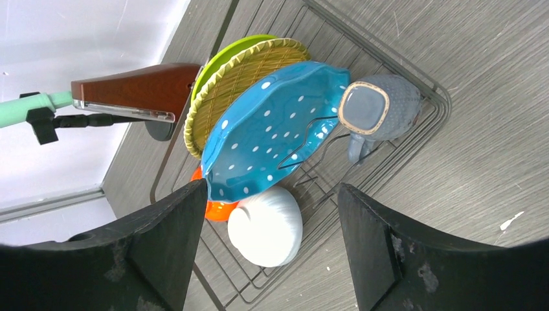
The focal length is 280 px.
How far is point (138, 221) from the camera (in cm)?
9.0
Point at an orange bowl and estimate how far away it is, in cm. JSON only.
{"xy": [220, 212], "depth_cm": 44.7}
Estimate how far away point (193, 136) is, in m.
0.294
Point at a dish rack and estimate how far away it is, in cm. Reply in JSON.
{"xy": [245, 283], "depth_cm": 53.8}
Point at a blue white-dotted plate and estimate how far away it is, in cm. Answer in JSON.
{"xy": [257, 132], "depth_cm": 28.2}
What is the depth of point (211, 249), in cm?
58.4
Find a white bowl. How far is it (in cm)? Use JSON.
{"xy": [265, 223], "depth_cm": 36.3}
